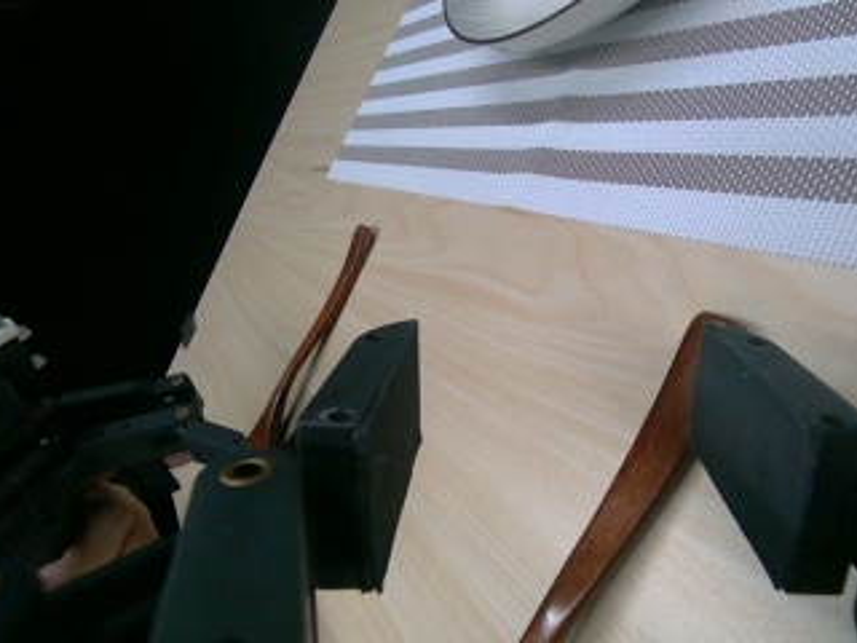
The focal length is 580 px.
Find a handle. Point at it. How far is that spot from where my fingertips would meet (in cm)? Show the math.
Where the fingertips would meet: at (545, 355), depth: about 11.2 cm
Handle: at (644, 470), depth: about 14.1 cm
Ahead = object depth - fingertip depth = 14.1 - 11.2 = 2.9 cm
Right of the fingertips: about 2.6 cm
Down from the fingertips: about 3.0 cm
Total distance = sqrt(ahead^2 + right^2 + down^2) = sqrt(2.9^2 + 2.6^2 + 3.0^2) = 4.9 cm
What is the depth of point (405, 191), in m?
0.308
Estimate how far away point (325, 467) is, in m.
0.070
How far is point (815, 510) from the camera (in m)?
0.070
